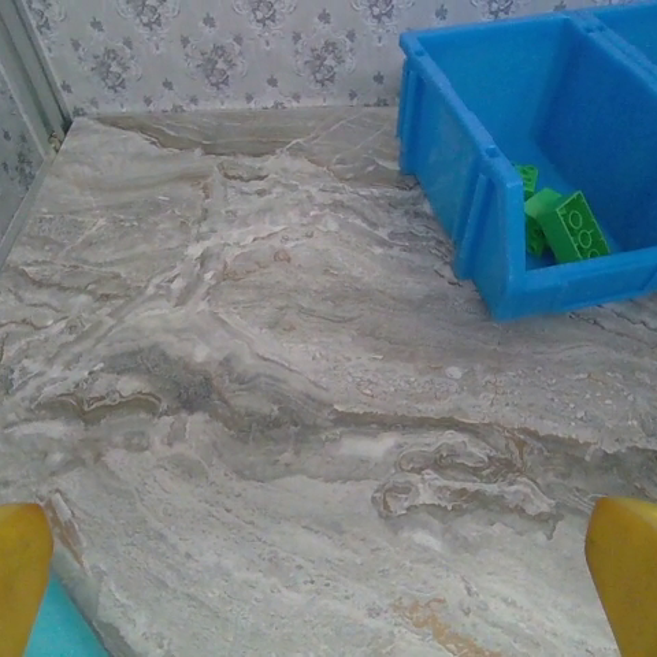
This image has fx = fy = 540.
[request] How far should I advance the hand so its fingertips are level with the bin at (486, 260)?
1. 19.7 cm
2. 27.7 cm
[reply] 2
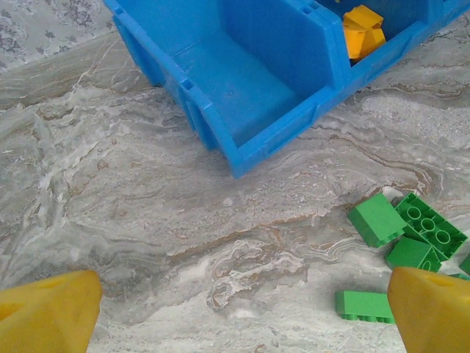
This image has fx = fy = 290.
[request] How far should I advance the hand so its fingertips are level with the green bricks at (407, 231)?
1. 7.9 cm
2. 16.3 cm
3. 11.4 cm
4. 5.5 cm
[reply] 2
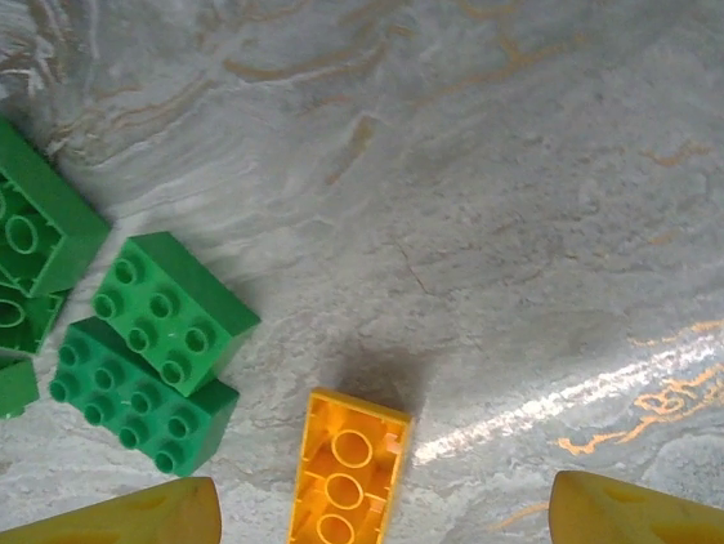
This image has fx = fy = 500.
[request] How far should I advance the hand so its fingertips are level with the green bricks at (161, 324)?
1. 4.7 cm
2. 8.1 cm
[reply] 2
